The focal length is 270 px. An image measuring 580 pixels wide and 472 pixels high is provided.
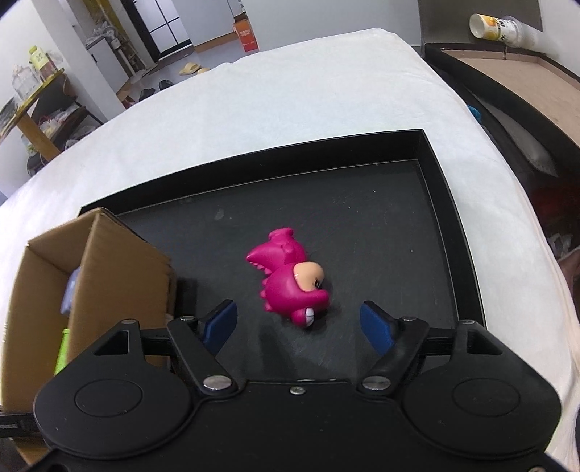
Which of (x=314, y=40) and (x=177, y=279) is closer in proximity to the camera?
(x=177, y=279)

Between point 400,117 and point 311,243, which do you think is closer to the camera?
point 311,243

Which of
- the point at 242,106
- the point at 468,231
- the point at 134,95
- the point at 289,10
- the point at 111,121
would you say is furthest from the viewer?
the point at 134,95

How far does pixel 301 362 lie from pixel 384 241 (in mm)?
98

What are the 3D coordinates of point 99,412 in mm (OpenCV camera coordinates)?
(-43, 37, 38)

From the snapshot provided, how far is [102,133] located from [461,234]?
699mm

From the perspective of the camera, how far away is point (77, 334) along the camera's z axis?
0.320ft

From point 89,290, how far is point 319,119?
261 millimetres

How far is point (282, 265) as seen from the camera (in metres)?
0.161

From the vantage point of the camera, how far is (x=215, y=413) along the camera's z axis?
4.6 cm

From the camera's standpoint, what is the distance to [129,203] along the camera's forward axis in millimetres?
256

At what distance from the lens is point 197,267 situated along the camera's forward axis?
209 mm

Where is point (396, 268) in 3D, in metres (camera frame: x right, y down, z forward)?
(0.066, 0.018, 0.170)

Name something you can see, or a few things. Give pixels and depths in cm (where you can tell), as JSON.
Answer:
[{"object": "pink dinosaur toy", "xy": [290, 279], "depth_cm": 15.2}, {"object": "black tray", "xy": [450, 203], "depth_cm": 15.3}, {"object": "cup", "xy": [500, 25]}]

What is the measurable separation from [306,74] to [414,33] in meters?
1.234

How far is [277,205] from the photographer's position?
21.7 cm

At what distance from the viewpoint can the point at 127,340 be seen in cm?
7.7

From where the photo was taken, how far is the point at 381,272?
0.562 ft
